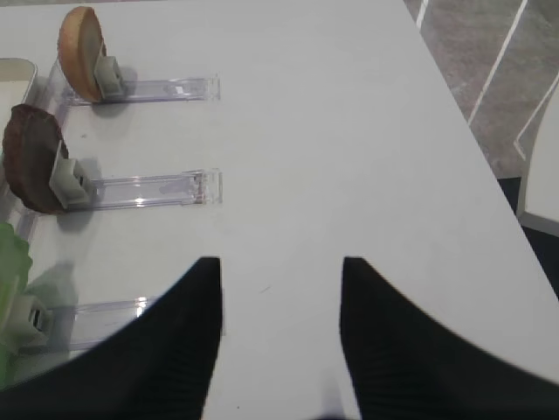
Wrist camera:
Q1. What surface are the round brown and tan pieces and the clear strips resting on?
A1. A white tabletop

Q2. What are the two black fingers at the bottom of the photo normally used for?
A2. Gripping and picking up objects

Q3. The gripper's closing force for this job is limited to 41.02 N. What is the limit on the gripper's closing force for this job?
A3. The closing force is limited to 41.02 N.

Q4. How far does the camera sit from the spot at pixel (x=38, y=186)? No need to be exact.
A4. Approx. 0.34 meters

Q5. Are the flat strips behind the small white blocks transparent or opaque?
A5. Transparent

